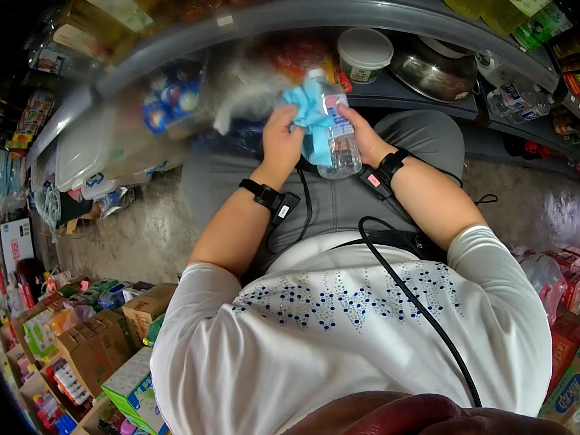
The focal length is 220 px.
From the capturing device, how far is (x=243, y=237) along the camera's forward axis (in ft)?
1.38

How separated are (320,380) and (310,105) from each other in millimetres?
383

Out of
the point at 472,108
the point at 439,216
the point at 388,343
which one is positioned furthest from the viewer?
the point at 472,108

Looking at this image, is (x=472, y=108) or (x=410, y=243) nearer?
(x=410, y=243)

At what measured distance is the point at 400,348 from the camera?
15.7 centimetres

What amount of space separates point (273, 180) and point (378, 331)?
0.32 m

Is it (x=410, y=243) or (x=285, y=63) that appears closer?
(x=410, y=243)

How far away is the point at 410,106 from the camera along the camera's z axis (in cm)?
48.0

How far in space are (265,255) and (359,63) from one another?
1.513ft

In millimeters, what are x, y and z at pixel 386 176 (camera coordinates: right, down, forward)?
(184, -82, 400)

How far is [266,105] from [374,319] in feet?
1.66

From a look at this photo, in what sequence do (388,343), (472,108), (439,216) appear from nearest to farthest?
(388,343), (439,216), (472,108)

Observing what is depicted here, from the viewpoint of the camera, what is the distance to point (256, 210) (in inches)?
16.54

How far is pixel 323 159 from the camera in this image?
1.300 ft

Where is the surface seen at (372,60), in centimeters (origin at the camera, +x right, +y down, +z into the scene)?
(16.8, -34.7, 37.4)

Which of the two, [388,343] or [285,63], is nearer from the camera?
[388,343]

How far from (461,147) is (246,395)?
24.35 inches

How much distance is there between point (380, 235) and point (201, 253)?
1.140 feet

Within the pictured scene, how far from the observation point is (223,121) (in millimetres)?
479

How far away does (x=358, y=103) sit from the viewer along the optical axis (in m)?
0.53

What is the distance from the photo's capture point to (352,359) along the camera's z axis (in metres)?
0.16

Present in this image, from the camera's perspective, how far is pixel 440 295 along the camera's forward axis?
0.614 feet

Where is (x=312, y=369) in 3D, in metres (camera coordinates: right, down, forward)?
(0.017, 0.129, 0.158)
